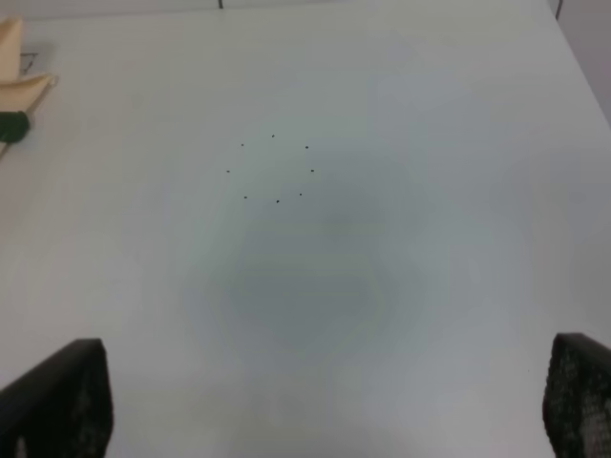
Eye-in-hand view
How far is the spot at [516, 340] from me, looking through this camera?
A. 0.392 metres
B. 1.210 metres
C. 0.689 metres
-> A
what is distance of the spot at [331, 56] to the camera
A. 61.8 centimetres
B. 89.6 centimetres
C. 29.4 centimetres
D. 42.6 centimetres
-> A
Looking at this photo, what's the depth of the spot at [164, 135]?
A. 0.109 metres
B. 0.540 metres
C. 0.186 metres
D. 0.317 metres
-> B
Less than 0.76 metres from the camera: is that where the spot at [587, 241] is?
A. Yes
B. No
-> A
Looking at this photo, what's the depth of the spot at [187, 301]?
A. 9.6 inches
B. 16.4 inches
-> B
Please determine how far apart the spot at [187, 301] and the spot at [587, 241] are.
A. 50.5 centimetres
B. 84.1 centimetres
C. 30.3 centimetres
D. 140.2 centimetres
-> C
